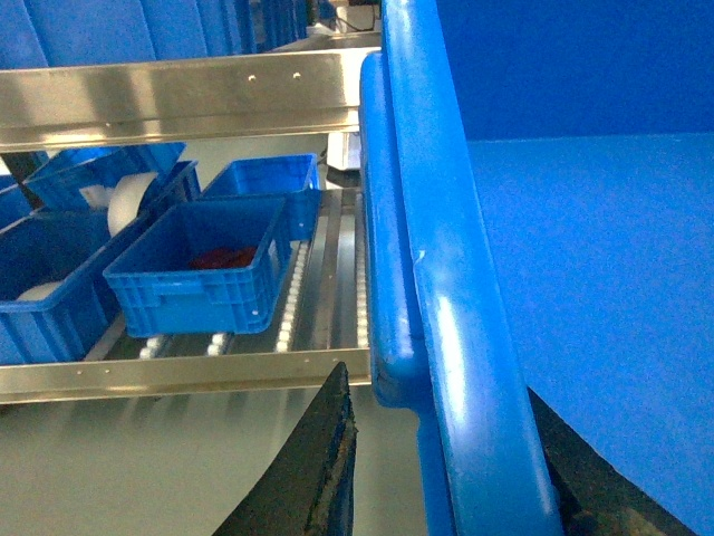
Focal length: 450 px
[request] What sign is the larger blue bin at (561, 251)'s horizontal offset from centre if rightward counts as positive, positive or negative?
A. positive
B. negative
[reply] A
[request] Swinging the camera to the left, is the big blue crate at (164, 296) lost from view later or earlier than the middle of the current shot?
A. later
B. earlier
[reply] A
[request] For a narrow frame that holds only half the photo, left or right, which half should go in so the small blue bin at (75, 179) is included?
A. right
B. left
[reply] B
[request] Which way must the camera pan, right or left, for the larger blue bin at (561, 251) to arrive at the middle of the frame?
A. left
B. right
[reply] B
[request] Should a person facing the camera turn left to look at the small blue bin at (75, 179)?
A. yes
B. no
[reply] B
